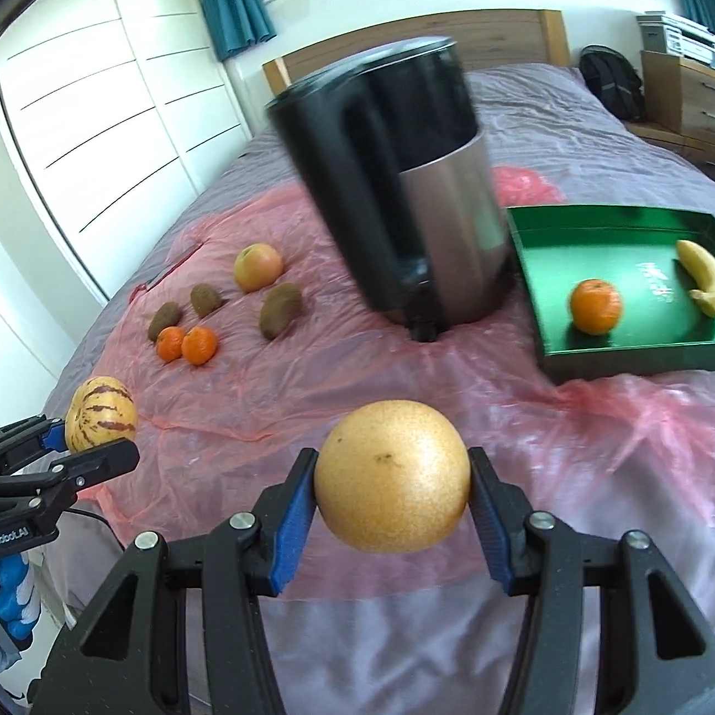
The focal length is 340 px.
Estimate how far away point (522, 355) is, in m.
0.229
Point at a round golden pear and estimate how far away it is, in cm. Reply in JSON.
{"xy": [392, 497], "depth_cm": 8.6}
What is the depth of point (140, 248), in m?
0.996
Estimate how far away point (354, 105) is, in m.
0.137
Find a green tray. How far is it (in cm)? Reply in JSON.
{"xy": [672, 345], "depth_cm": 17.1}
